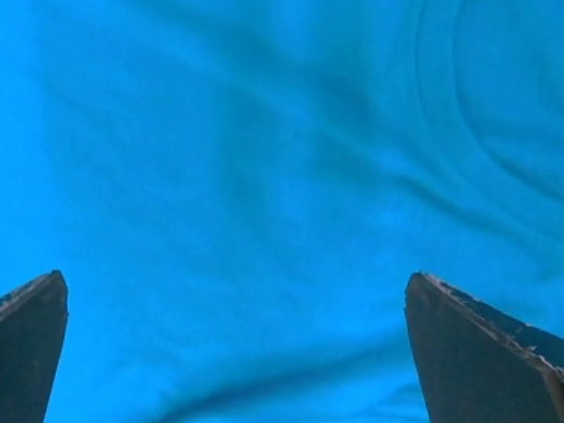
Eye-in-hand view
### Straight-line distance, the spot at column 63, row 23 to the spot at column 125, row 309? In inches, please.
5.8 inches.

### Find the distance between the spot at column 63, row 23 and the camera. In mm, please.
283 millimeters.

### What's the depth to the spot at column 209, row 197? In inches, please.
11.2 inches.

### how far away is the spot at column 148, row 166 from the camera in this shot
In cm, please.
28.6 centimeters.

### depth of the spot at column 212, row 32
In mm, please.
272 millimeters.

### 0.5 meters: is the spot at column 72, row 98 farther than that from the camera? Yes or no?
No.

